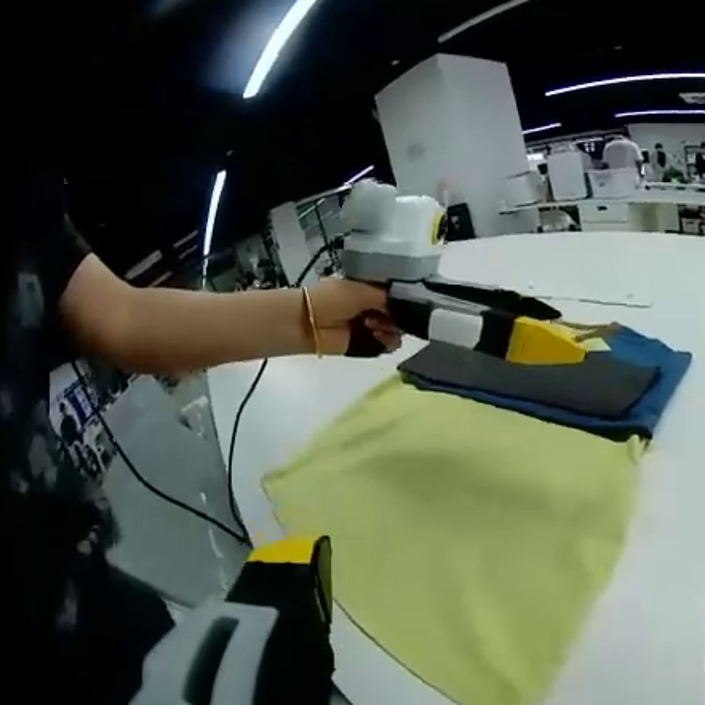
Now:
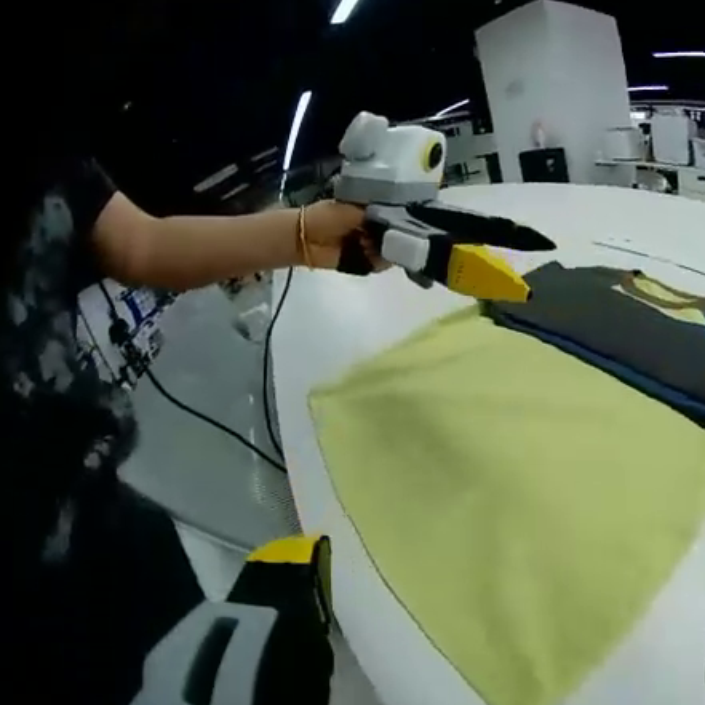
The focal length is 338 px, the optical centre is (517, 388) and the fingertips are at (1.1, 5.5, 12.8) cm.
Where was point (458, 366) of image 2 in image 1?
[395, 431]
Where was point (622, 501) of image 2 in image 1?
[551, 521]
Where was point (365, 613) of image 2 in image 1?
[344, 651]
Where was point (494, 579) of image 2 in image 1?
[455, 606]
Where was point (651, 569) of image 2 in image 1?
[590, 575]
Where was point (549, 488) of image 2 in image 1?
[486, 521]
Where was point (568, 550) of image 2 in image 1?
[513, 572]
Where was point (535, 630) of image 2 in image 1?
[500, 644]
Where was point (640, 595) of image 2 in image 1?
[585, 599]
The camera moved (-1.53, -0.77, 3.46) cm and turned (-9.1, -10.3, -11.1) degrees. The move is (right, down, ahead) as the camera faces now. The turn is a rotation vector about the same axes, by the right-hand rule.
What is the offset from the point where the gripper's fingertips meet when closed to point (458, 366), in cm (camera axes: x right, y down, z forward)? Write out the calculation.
Same point in image 1: (395, 431)
Lens distortion: small
Without the rotation = (395, 431) rotated by (9.1, 10.3, 11.1) degrees = (460, 359)
Shift in y = 359 - 366 = -7 px, too small to triangulate
Depth by eye ≈ 32.7 cm
Right of the camera ≈ -5.9 cm
Down from the camera ≈ -2.1 cm
From the fingertips = (right, down, depth) - fingertips = (-5.9, -2.1, 32.7) - (1.1, 5.5, 12.8) = (-7.0, -7.6, 19.9) cm
Between the fingers? no
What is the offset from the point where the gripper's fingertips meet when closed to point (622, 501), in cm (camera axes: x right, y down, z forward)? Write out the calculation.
Same point in image 1: (551, 521)
Lens distortion: too large to triangulate
Depth by eye ≈ 19.3 cm
Right of the camera ≈ 6.4 cm
Down from the camera ≈ 6.9 cm
From the fingertips = (right, down, depth) - fingertips = (6.4, 6.9, 19.3) - (1.1, 5.5, 12.8) = (5.3, 1.4, 6.5) cm
Between the fingers? no
